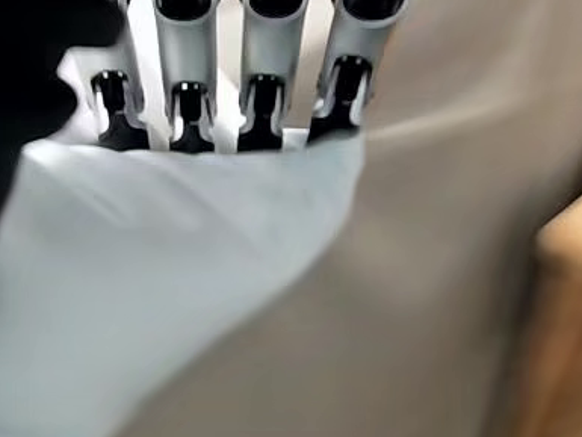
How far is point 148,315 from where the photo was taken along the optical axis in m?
0.116

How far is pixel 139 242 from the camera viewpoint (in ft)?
0.365

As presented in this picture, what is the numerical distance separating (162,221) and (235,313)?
35 millimetres

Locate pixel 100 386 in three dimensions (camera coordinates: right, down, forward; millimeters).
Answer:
(-48, 42, 117)

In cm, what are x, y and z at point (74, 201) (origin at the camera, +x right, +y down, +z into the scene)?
(-4.8, -0.4, 10.1)

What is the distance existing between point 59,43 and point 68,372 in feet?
0.282

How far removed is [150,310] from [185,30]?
0.241 feet

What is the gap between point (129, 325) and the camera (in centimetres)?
11.4

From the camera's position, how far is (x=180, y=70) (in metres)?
0.130

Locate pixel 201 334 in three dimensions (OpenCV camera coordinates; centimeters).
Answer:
(-2.4, 3.1, 12.9)

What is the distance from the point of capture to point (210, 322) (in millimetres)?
128

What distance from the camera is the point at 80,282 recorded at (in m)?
0.105

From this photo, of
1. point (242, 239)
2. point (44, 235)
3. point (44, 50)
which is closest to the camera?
point (44, 50)

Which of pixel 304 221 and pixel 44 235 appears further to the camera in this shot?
pixel 304 221

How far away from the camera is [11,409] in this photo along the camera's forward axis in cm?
10.7

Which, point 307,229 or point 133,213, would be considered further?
point 307,229

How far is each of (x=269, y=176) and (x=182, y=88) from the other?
0.126ft

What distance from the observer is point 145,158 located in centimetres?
10.9

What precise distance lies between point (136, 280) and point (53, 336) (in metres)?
0.022

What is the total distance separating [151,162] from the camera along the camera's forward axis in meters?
0.109

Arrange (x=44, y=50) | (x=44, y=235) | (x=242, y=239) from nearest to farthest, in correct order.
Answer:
(x=44, y=50) → (x=44, y=235) → (x=242, y=239)

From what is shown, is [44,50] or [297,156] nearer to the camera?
[44,50]
